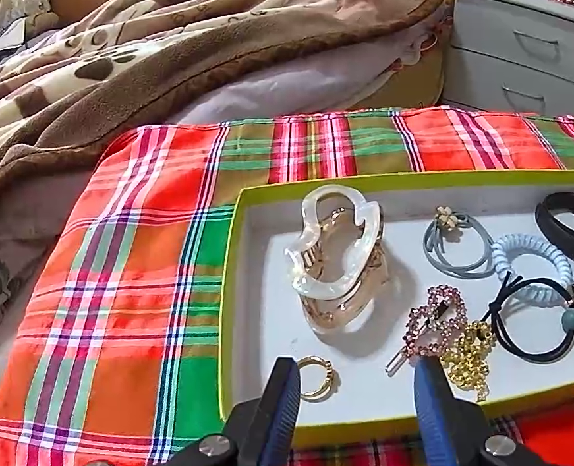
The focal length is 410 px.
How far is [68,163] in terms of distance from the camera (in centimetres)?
41.3

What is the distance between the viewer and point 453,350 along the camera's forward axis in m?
0.18

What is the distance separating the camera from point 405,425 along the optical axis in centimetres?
14.3

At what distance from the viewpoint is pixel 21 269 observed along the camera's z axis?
0.40m

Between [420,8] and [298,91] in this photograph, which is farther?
[420,8]

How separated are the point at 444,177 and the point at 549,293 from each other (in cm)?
10.0

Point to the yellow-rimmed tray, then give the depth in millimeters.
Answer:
(230, 312), 191 millimeters

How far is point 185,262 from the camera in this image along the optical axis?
0.25 meters

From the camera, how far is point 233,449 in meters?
0.08

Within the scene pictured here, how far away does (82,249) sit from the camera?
10.64 inches

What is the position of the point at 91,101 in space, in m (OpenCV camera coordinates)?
(-0.258, -0.171, 0.465)

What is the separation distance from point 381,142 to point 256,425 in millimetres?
276

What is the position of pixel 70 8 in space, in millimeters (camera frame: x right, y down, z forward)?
(-1246, -1236, 1757)

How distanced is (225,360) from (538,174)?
9.29 inches

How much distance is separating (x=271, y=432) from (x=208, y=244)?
0.630 feet

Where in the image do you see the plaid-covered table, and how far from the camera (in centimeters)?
[111, 285], 24.6 centimeters

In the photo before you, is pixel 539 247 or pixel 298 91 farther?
pixel 298 91

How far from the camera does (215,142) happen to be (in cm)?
35.2

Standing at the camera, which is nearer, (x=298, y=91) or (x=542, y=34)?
(x=298, y=91)
